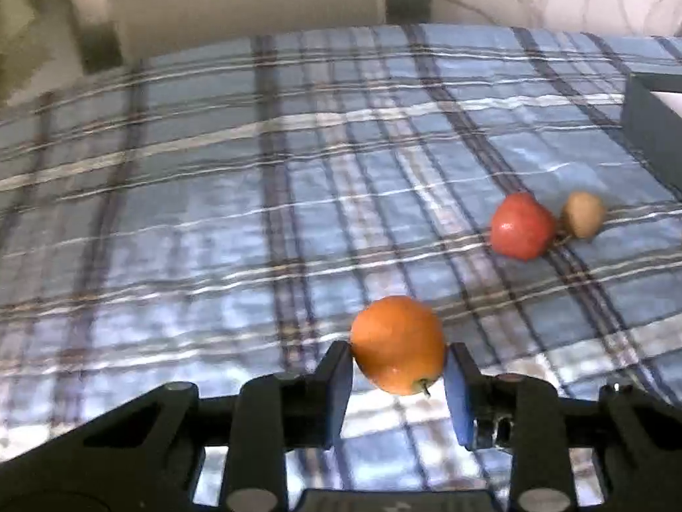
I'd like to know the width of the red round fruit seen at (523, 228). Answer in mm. 29
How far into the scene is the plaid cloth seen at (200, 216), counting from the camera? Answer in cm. 25.6
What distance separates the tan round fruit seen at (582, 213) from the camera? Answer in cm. 23.0
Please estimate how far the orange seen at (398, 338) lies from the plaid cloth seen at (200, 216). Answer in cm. 16.5
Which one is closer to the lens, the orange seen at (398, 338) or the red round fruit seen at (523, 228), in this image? orange
